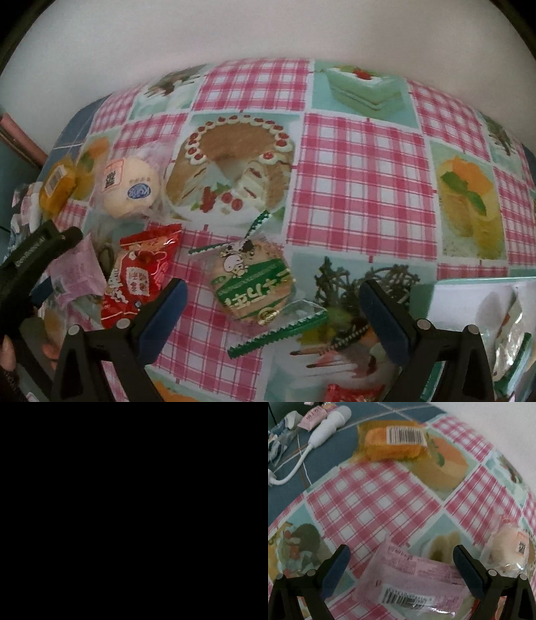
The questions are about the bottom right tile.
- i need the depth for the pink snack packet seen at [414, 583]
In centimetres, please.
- 7.8 cm
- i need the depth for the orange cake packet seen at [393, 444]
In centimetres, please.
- 13.0 cm
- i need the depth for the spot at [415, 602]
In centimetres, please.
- 7.4 cm
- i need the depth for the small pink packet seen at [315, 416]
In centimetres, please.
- 16.1 cm
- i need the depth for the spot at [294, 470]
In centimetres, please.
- 13.6 cm
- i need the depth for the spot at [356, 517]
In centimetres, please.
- 12.8 cm
